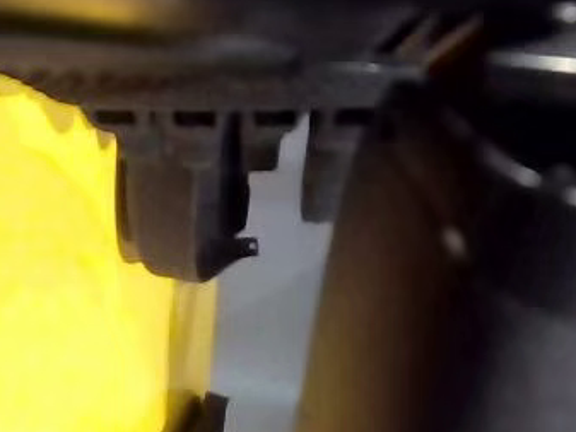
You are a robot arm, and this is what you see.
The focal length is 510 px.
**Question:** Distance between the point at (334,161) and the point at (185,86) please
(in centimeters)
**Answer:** about 6.6 centimetres

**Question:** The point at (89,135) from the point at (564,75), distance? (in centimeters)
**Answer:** about 19.5 centimetres

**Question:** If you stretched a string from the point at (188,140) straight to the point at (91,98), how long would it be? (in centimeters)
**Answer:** about 4.1 centimetres

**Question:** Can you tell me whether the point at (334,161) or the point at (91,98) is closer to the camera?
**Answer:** the point at (91,98)

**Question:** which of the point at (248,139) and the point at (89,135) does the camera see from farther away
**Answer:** the point at (89,135)

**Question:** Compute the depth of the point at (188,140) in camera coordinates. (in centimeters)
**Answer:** about 11.7 centimetres

